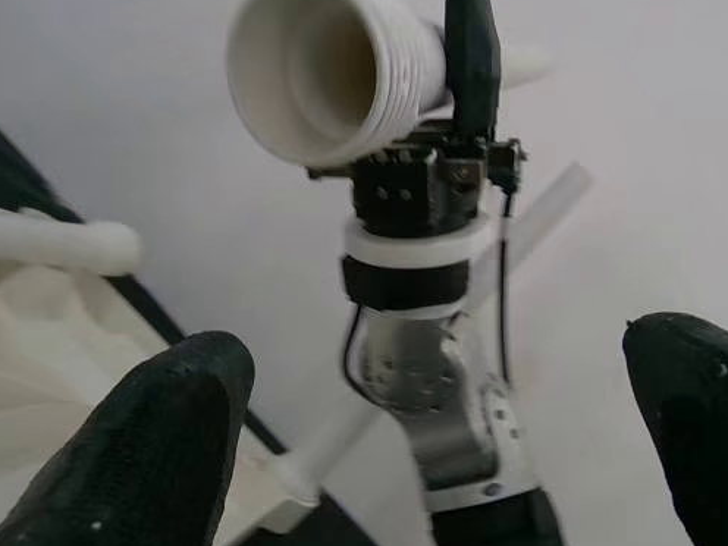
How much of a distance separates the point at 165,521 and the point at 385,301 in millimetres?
187

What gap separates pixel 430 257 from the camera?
0.777 feet

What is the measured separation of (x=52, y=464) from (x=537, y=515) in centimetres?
27.1

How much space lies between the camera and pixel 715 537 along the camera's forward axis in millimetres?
73

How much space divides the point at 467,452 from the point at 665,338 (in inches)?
8.65

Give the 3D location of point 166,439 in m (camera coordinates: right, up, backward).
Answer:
(-0.023, -0.020, -0.073)

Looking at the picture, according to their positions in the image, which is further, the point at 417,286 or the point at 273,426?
the point at 273,426

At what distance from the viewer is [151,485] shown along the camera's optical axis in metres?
0.068

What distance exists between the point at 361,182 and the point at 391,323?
65mm

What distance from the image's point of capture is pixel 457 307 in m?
0.264

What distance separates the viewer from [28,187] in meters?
0.707

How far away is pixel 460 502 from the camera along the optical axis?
295 mm

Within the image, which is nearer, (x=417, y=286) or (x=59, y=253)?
(x=417, y=286)

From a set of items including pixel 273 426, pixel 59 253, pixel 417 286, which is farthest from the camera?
pixel 273 426

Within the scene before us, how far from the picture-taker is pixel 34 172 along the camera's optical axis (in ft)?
2.497

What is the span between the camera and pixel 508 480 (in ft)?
0.955

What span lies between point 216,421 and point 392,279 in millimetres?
164

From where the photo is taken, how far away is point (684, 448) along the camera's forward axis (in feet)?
0.261

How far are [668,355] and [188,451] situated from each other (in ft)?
0.221

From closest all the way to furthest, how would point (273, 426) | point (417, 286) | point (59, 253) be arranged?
point (417, 286) → point (59, 253) → point (273, 426)

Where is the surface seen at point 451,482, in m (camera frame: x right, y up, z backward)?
(0.044, -0.106, -0.298)

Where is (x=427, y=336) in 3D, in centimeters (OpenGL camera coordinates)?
(2.9, -2.8, -26.4)
